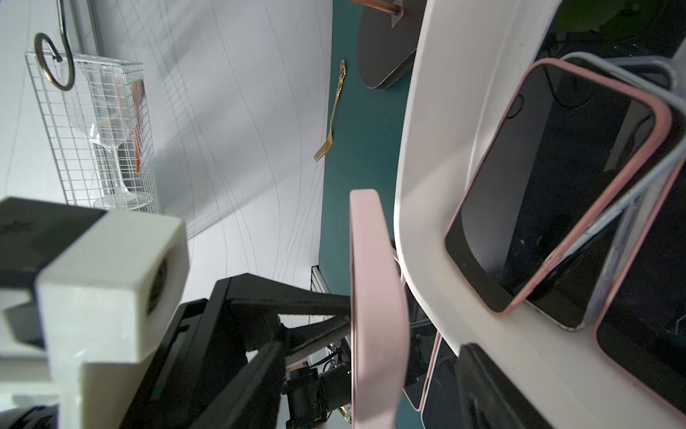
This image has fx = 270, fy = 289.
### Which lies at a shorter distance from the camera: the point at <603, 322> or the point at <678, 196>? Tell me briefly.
Should be the point at <678, 196>.

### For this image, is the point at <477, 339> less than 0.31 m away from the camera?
yes

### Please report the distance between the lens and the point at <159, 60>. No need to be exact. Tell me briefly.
0.52 m, roughly.

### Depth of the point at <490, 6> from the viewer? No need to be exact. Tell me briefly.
Approximately 0.17 m.

